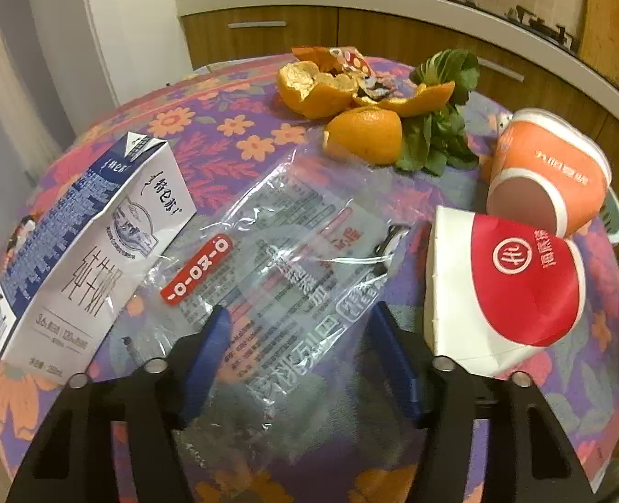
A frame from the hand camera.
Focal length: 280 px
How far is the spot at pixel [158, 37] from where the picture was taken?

43.8 cm.

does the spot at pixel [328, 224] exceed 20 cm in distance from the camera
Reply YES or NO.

NO.

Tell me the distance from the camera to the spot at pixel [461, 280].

11.4 cm.

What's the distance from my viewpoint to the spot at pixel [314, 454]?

9.3 cm.

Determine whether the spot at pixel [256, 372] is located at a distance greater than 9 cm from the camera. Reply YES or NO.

YES.

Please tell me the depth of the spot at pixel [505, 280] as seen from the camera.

10.4 cm.

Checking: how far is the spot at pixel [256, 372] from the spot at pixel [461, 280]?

9.8 cm.

